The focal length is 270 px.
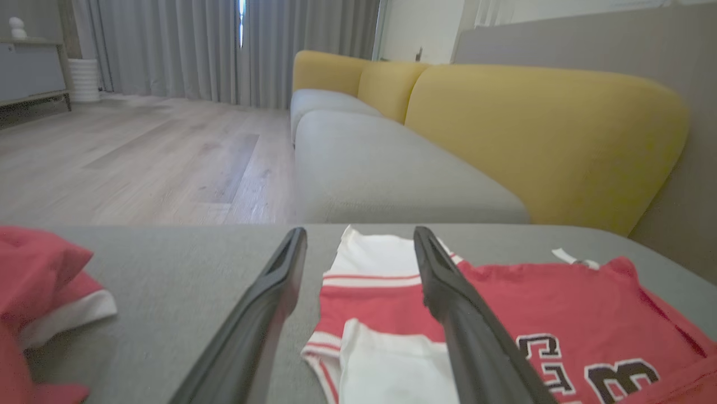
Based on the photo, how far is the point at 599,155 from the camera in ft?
1.964

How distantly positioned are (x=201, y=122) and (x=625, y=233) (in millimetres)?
2657

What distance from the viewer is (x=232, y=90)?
3.098 m

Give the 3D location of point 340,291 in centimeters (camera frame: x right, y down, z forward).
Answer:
(-1.6, 7.0, 24.8)

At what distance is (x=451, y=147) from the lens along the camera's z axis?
3.635ft

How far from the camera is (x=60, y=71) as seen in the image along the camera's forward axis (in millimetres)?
1849

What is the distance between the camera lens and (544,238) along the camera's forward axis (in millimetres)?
451

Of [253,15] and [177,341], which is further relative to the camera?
[253,15]

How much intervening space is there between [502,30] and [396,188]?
1230mm

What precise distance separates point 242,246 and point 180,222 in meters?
0.818

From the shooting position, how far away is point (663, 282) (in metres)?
0.374

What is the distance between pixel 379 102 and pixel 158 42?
2572mm

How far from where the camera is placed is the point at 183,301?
8.99 inches

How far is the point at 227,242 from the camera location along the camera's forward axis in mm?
319

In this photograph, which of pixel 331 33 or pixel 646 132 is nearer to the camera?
pixel 646 132

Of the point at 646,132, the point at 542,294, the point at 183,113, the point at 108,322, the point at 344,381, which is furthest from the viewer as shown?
the point at 183,113

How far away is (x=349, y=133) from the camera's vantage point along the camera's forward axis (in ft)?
3.170

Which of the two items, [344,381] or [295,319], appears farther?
[295,319]

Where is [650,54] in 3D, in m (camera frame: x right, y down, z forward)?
(0.831, -0.457, 0.719)

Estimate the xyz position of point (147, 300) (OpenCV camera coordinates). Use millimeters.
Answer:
(-177, 72, 224)

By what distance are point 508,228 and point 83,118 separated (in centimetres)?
273.2

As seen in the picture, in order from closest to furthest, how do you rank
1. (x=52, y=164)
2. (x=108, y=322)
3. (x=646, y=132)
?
(x=108, y=322)
(x=646, y=132)
(x=52, y=164)

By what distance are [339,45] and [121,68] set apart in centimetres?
233.4
